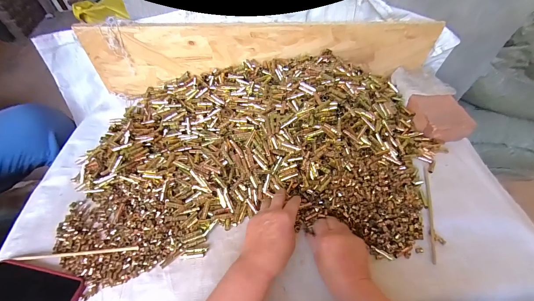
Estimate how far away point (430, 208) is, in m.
0.487
